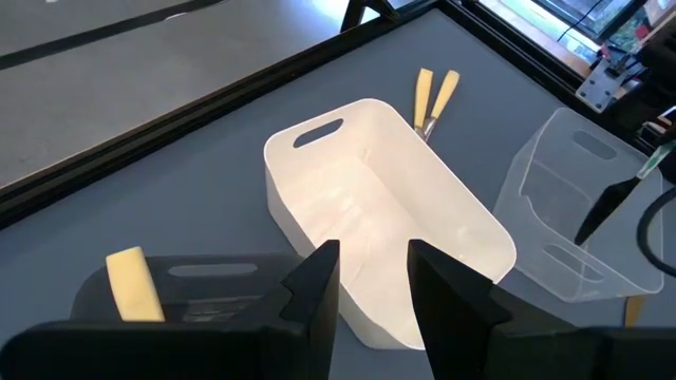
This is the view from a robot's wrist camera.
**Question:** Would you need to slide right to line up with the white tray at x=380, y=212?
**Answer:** yes

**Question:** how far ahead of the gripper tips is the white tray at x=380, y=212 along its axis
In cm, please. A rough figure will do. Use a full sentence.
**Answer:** Depth-wise, along the approach, the white tray at x=380, y=212 lies in front of the fingers by 23 centimetres.

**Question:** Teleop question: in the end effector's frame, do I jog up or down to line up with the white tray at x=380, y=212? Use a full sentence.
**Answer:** In the tool frame, pointing straight at the white tray at x=380, y=212 requires the gripper to move down.

